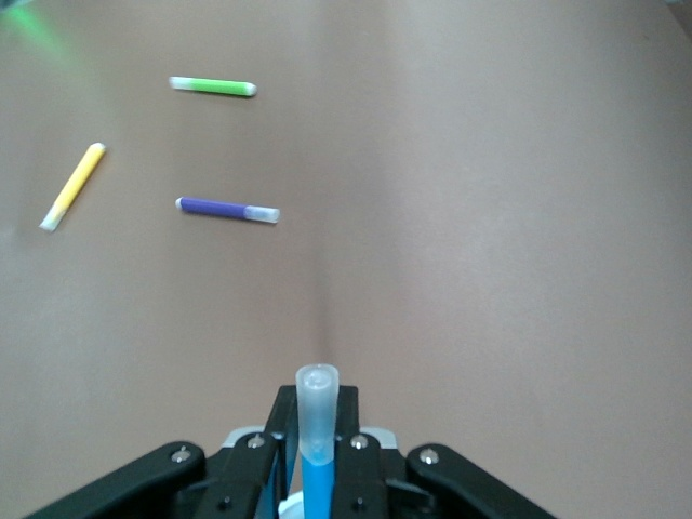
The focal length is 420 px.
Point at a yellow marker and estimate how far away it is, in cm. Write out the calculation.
Position in the image: (78, 178)
Opposite edges: (45, 229), (100, 144)
Apparent size = sqrt((100 - 45)^2 + (229 - 144)^2) = 101 px
Real size ≈ 13.3 cm
Depth = focal length * real size / apparent size = 420 * 13.3 / 101 = 55.3 cm
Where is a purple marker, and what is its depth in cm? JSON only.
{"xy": [214, 208], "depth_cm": 47.2}
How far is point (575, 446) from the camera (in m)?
0.314
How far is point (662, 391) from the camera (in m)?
0.311
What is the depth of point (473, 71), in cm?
45.0
